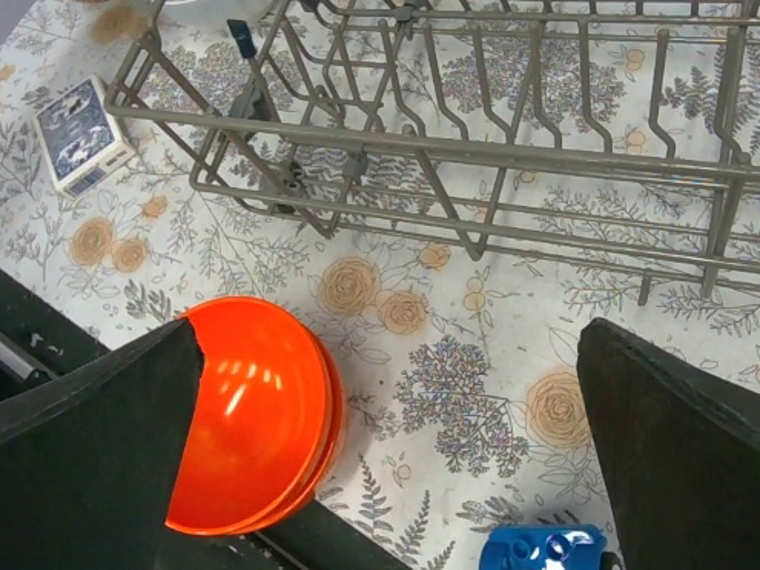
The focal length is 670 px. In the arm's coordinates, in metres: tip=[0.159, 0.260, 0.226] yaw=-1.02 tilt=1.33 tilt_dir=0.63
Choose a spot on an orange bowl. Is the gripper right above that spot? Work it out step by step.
Orange bowl: at (255, 441)
Spot straight below the gripper: (534, 462)
Offset right in the picture: about -0.131 m
Offset up in the picture: about 0.010 m
Picture right, in the arm's axes = (cos(yaw), sin(yaw)) = (cos(-1.02), sin(-1.02)) = (0.523, -0.852)
Picture up, in the arm's axes = (-sin(yaw), cos(yaw)) = (0.852, 0.523)
Move = offset right * picture right + offset up * picture up = -0.131 * (0.523, -0.852) + 0.010 * (0.852, 0.523) = (-0.060, 0.117) m
New position = tip + move = (0.159, 0.260) + (-0.060, 0.117) = (0.099, 0.377) m
Distance to move = sqrt((-0.060)^2 + 0.117^2) = 0.131 m
Lined up (within 0.02 m)? 0.131 >= 0.02, so no
